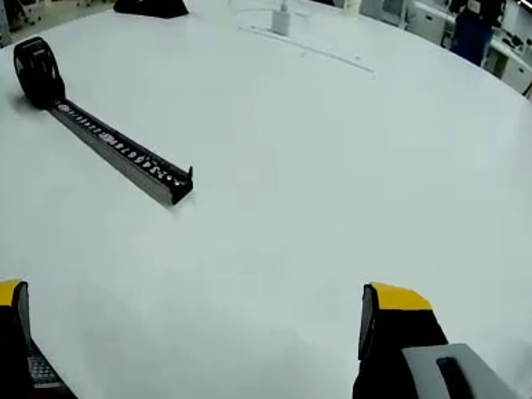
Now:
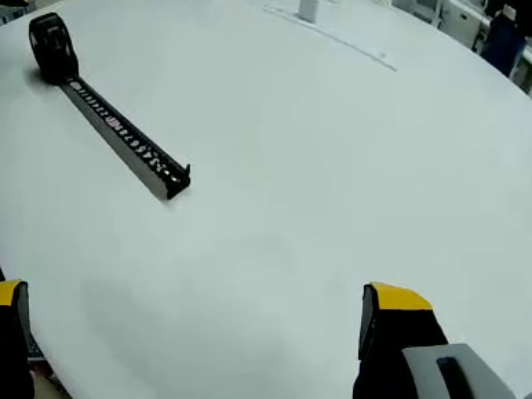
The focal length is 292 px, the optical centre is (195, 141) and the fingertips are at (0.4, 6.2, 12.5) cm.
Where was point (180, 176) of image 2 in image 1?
[184, 180]
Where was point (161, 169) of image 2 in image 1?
[163, 175]
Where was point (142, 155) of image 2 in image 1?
[141, 165]
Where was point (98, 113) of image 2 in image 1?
[91, 131]
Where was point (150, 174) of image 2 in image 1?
[152, 182]
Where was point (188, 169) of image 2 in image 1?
[190, 173]
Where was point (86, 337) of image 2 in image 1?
[94, 346]
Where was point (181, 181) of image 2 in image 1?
[184, 185]
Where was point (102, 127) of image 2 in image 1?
[96, 143]
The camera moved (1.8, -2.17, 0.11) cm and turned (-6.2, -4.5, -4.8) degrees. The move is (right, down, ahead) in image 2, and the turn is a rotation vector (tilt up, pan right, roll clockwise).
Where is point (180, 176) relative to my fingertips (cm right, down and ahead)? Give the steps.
Match in image 1: (184, 180)
Lens distortion: small
Corrected for the turn = (184, 180) rotated by (6.2, 4.5, 4.8) degrees = (205, 148)
Parallax in y = 148 − 176 = -28 px
Pixels from centre = 148 − 141 = 7 px
Depth = (focal length × move down − pixels from centre × move ahead) ÷ parallax = (292 × (-2.17) − 7 × 0.11) ÷ (-28) = (-633.64 − 0.77) ÷ (-28) = -634.41 ÷ (-28) = 22.7 cm
Right of the camera = (x − centre x) × depth ÷ focal length = (180 − 195) × 22.7 ÷ 292 = -1.2 cm
Down from the camera = (y − centre y) × depth ÷ focal length = (176 − 141) × 22.7 ÷ 292 = 2.7 cm
Offset = (right, down, depth) − fingertips = (-1.2, 2.7, 22.7) − (0.4, 6.2, 12.5) = (-1.6, -3.5, 10.2) cm
Is that point where the fingertips would close? no
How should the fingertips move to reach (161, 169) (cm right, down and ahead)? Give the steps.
Match in image 1: (163, 175)
Lens distortion: small
Corrected for the turn = (163, 175) rotated by (6.2, 4.5, 4.8) degrees = (185, 141)
Parallax in y = 141 − 169 = -28 px
Pixels from centre = 141 − 141 = 0 px
Depth = (focal length × move down − pixels from centre × move ahead) ÷ parallax = (292 × (-2.17) − 0 × 0.11) ÷ (-28) = (-633.64 − 0) ÷ (-28) = -633.64 ÷ (-28) = 22.6 cm
Right of the camera = (x − centre x) × depth ÷ focal length = (161 − 195) × 22.6 ÷ 292 = -2.6 cm
Down from the camera = (y − centre y) × depth ÷ focal length = (169 − 141) × 22.6 ÷ 292 = 2.2 cm
Offset = (right, down, depth) − fingertips = (-2.6, 2.2, 22.6) − (0.4, 6.2, 12.5) = (-3.0, -4.0, 10.1) cm
Is that point where the fingertips would close? no
